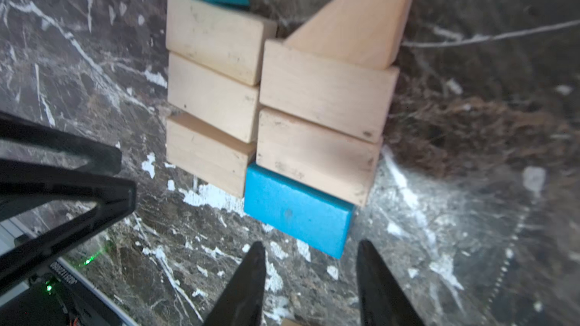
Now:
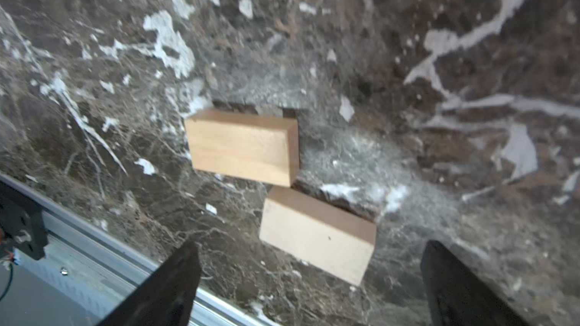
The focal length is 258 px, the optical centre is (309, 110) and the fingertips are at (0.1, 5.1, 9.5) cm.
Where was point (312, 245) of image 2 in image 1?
out of view
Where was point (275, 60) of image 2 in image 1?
[353, 311]
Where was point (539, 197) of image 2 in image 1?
out of view
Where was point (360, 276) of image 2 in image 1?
out of view
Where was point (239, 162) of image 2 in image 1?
out of view
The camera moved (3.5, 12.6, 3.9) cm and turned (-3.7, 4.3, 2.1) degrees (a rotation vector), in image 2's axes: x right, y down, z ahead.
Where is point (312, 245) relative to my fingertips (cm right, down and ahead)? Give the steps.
Match in image 1: out of view, so can't triangulate
Estimated depth ~ 13.5 cm
Right of the camera ~ 0.2 cm
Down from the camera ~ 6.6 cm
From the fingertips = (right, down, depth) - fingertips = (0.2, 6.6, 13.5) - (0.1, 5.1, 9.5) = (0.1, 1.5, 4.0) cm
Between the fingers? no
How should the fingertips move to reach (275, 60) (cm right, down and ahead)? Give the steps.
Match in image 1: (353, 311)
Lens distortion: small, but non-square pixels can throw off triangulation
Estimated depth ~ 12.6 cm
Right of the camera = (x - centre x) * depth / focal length = (275 - 309) * 12.6 / 258 = -1.7 cm
Down from the camera = (y - centre y) * depth / focal length = (60 - 110) * 12.6 / 258 = -2.4 cm
From the fingertips = (right, down, depth) - fingertips = (-1.7, -2.4, 12.6) - (0.1, 5.1, 9.5) = (-1.8, -7.5, 3.1) cm
Between the fingers? no
